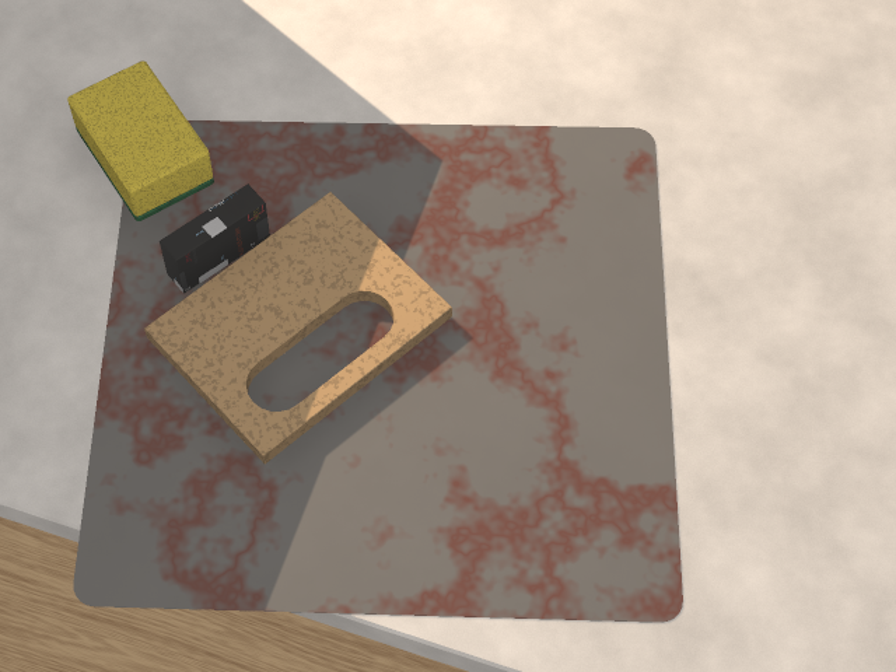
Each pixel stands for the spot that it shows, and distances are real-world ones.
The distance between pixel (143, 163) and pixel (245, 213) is 8.6 centimetres.
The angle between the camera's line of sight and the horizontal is 61 degrees.
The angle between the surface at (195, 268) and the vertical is 0 degrees.
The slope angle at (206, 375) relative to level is 0 degrees.
